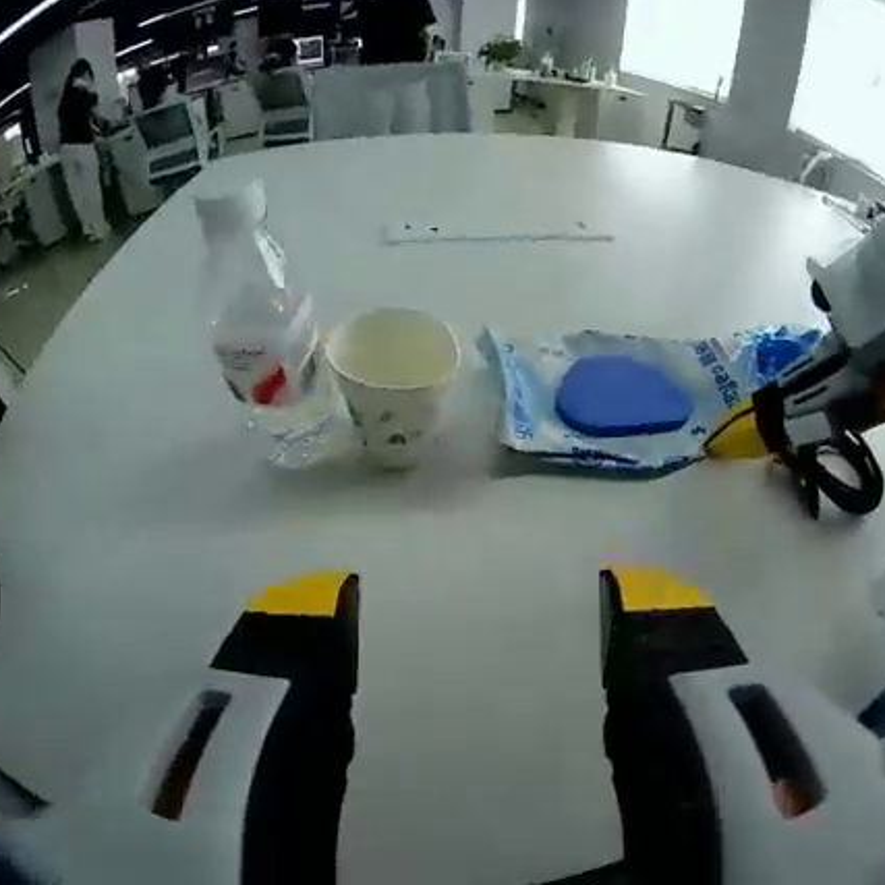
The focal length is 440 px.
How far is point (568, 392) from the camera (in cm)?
30.7
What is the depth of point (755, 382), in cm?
31.7
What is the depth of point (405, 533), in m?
0.238
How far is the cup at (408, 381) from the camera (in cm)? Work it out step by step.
True size: about 6.3 cm
Edges: (349, 406), (458, 360)
Size in pixels = sqrt((458 - 349)^2 + (406 - 360)^2) = 118 px
Distance = focal length * true size / size in pixels = 440 * 6.3 / 118 = 23.5 cm
